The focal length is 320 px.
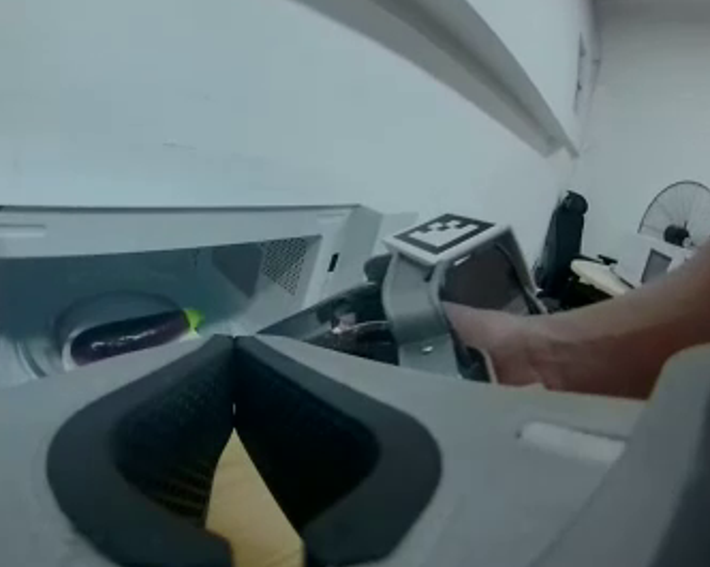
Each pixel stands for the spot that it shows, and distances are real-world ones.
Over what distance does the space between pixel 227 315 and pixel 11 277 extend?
31.0 cm

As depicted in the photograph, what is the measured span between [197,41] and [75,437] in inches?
22.44

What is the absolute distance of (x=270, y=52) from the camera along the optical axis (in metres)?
0.489

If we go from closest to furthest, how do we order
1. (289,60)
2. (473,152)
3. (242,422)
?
(242,422), (289,60), (473,152)

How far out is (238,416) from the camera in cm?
10.9

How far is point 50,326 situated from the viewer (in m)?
0.277

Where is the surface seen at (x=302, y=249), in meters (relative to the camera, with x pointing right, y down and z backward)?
(-0.055, -0.036, -0.355)

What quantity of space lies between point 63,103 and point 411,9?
88.8cm

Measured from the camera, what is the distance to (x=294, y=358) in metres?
0.098

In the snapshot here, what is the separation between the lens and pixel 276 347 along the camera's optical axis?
0.339ft

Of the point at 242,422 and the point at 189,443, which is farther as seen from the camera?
the point at 242,422

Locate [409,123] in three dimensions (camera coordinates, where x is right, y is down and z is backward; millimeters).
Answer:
(181, -448, -897)

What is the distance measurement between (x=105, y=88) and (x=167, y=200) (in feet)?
1.160

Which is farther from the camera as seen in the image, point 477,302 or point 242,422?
point 477,302

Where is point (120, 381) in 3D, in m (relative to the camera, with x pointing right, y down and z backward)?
(-0.056, 0.029, -0.070)

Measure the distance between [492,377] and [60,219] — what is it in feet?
0.794

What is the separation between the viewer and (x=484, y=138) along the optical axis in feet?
4.335

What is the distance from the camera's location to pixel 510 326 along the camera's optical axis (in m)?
0.190

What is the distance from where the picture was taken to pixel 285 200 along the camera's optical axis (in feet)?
0.913

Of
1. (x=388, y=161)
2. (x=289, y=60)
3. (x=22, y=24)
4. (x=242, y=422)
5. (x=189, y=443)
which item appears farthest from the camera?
(x=388, y=161)

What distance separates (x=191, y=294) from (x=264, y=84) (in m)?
0.409

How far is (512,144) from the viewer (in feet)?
5.289

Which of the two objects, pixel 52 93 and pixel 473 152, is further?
pixel 473 152
